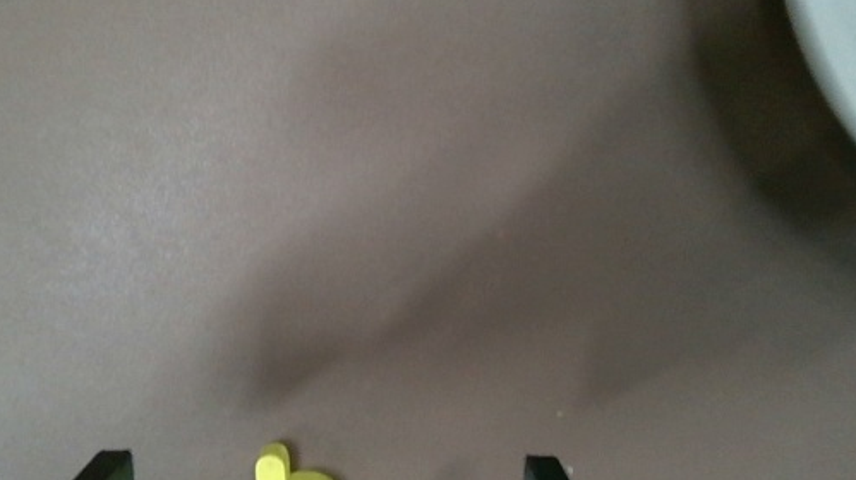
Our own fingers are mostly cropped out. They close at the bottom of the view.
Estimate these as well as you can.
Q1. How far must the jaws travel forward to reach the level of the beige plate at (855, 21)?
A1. 0.6 centimetres or so.

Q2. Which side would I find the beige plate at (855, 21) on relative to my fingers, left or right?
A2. The beige plate at (855, 21)? right.

